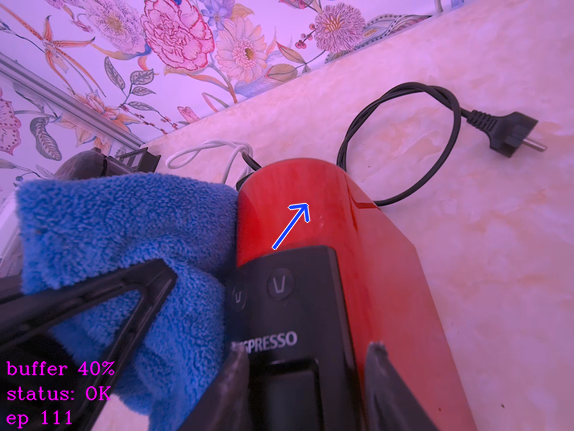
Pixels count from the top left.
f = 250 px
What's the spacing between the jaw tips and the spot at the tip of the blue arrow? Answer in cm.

6.6

